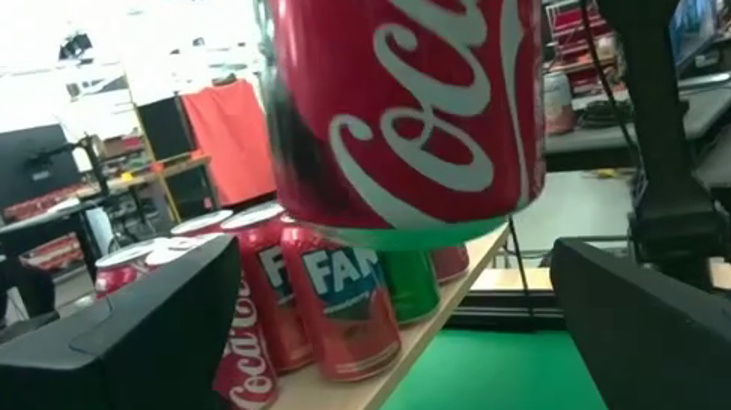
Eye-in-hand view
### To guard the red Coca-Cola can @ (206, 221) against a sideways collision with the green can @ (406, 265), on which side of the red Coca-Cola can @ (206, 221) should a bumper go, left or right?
right

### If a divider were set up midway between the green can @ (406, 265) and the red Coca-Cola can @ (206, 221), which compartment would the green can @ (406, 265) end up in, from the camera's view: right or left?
right

